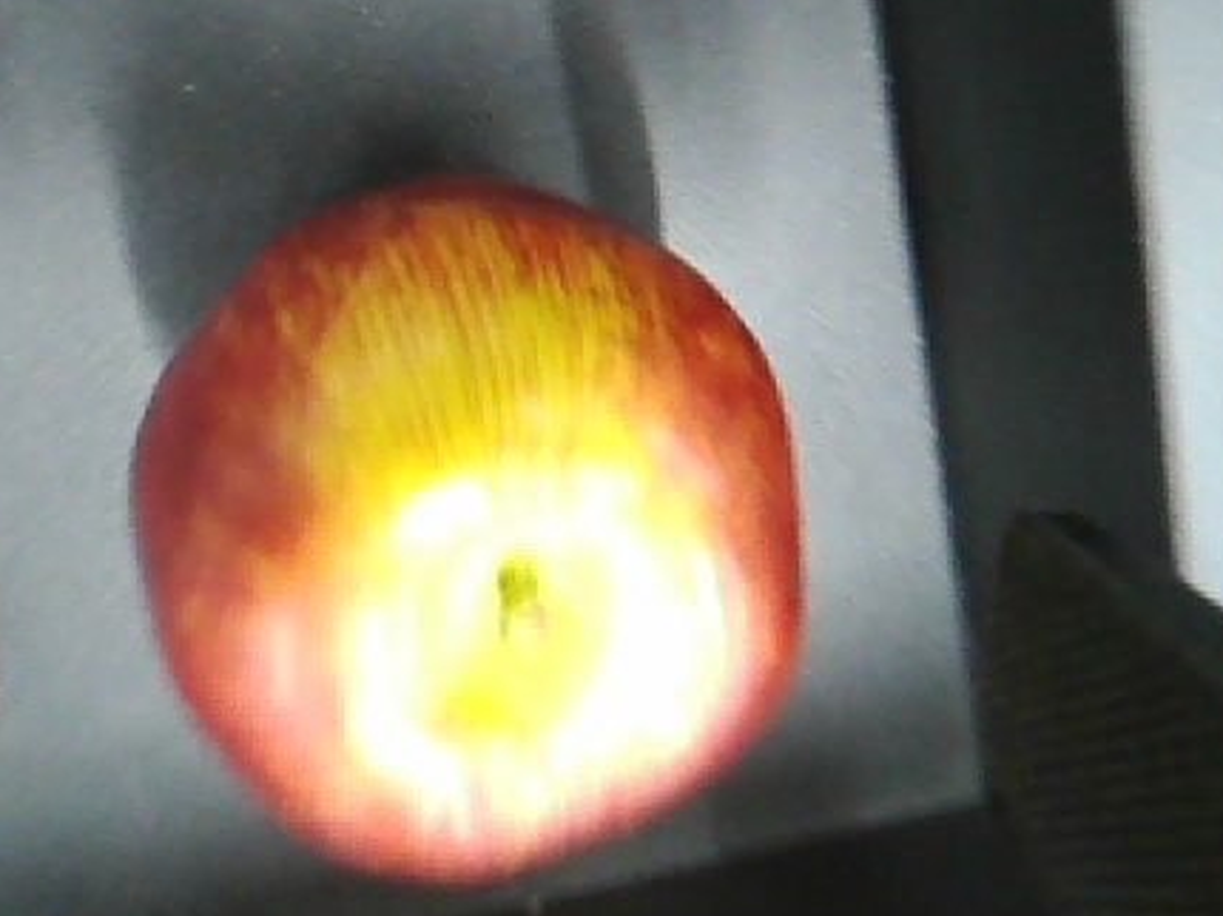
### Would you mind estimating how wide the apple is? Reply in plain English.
A grasp on the apple requires a jaw opening of about 70mm.

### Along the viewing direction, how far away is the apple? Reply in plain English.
The apple lies at roughly 138mm from the camera.

